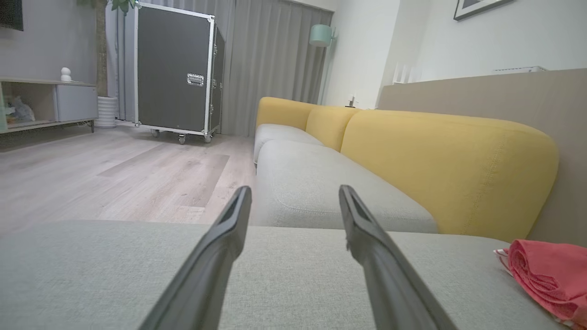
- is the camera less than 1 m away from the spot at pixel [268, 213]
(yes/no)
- Yes.
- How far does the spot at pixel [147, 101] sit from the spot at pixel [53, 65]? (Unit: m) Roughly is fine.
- Approx. 0.9 m.
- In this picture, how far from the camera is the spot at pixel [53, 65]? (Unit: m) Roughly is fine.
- Approx. 2.0 m.
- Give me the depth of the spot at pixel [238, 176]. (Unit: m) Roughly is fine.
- Approx. 1.8 m.
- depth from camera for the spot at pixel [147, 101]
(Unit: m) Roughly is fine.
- Approx. 2.2 m.
